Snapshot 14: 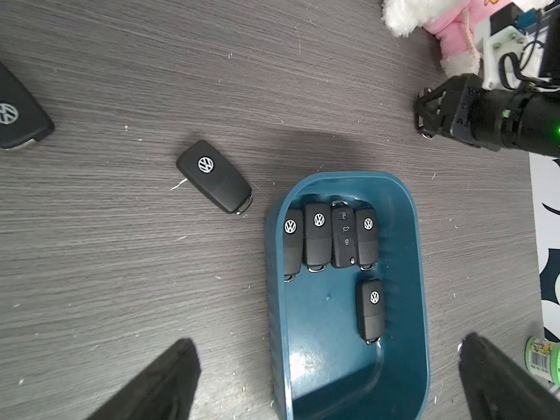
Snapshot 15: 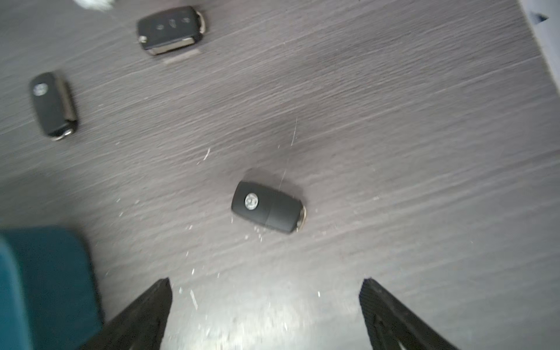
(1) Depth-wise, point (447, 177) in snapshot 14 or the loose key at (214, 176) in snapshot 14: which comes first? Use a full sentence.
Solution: Between point (447, 177) in snapshot 14 and the loose key at (214, 176) in snapshot 14, the one that comes first in depth is the loose key at (214, 176) in snapshot 14.
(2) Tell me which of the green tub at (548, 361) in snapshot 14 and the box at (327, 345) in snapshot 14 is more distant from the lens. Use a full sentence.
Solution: Of the green tub at (548, 361) in snapshot 14 and the box at (327, 345) in snapshot 14, the one farther from the camera is the green tub.
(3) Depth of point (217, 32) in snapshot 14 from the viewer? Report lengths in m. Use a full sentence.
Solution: Looking through the camera, point (217, 32) in snapshot 14 is about 0.283 m away.
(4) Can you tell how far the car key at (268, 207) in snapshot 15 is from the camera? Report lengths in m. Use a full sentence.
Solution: The car key at (268, 207) in snapshot 15 lies at roughly 0.180 m from the camera.
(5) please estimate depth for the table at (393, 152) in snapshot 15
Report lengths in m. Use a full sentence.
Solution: The table at (393, 152) in snapshot 15 sits 0.188 m from the camera.
